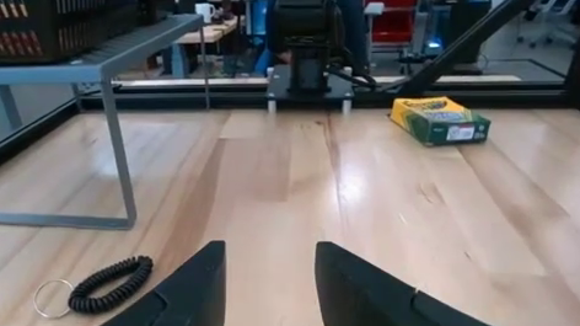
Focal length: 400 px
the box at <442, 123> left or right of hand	right
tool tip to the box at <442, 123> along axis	34.6 centimetres
